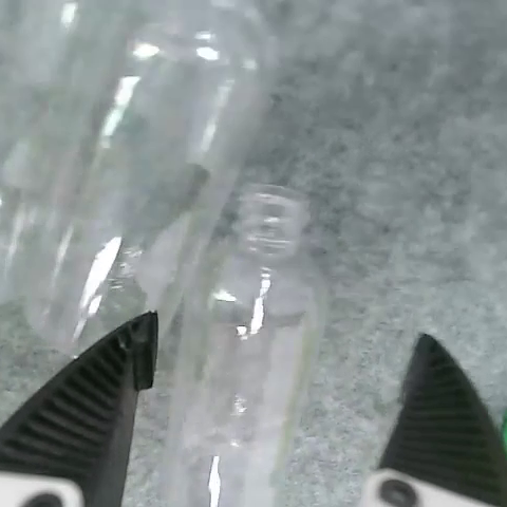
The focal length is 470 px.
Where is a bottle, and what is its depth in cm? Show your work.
Location: (254, 314)
Opposite edges: (182, 341), (314, 357)
Apparent size = sqrt((314 - 182)^2 + (357 - 341)^2) = 133 px
True size ≈ 4.9 cm
Depth = focal length * true size / apparent size = 470 * 4.9 / 133 = 17.3 cm
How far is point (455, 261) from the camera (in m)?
0.16
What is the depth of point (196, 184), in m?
0.15
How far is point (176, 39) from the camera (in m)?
0.14
